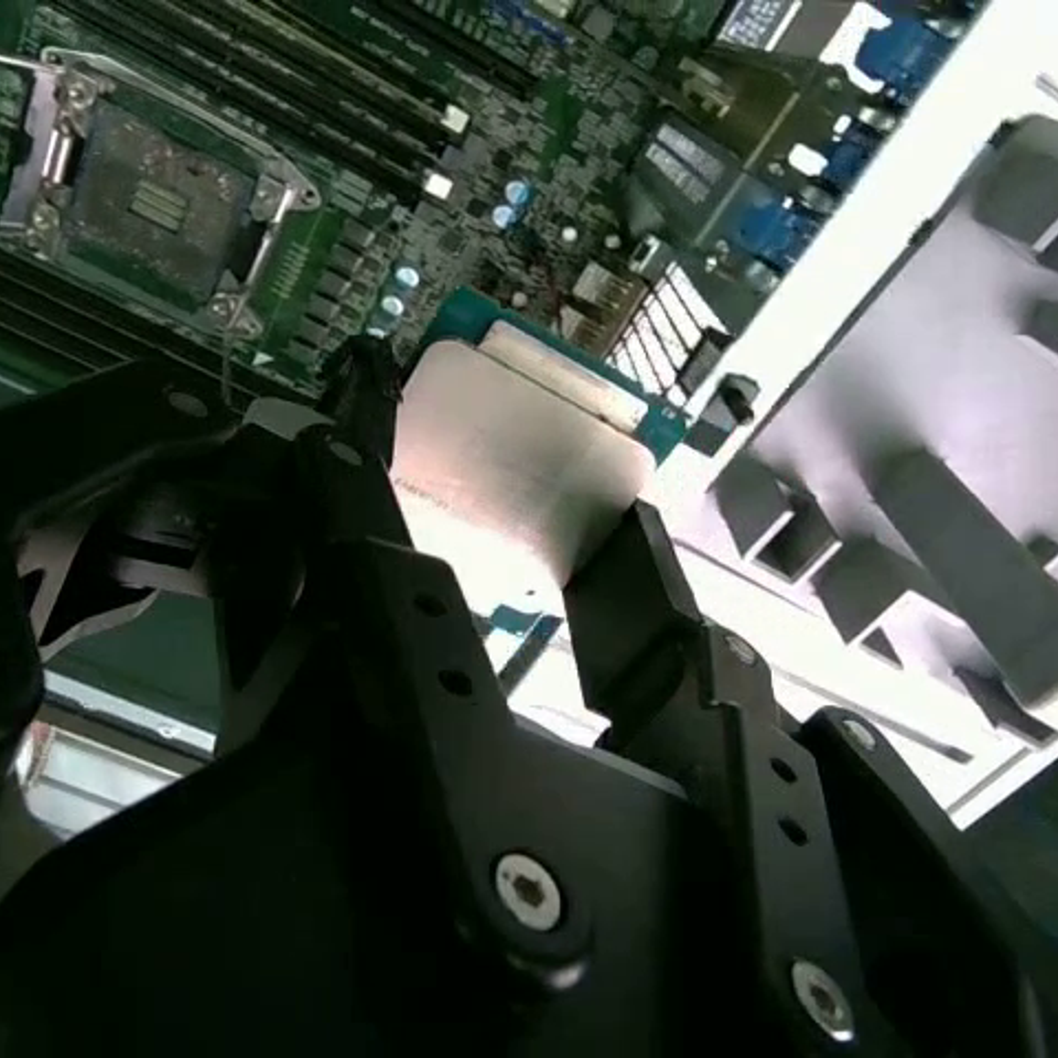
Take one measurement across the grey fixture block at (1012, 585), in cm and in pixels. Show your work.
True size ≈ 3.1 cm
Endpoints: (970, 626), (1037, 562)
Size in the image = √((1037 − 970)² + (626 − 562)²) = 93 px
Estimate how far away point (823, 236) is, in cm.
17.1
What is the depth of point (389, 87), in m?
0.293
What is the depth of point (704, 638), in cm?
12.0
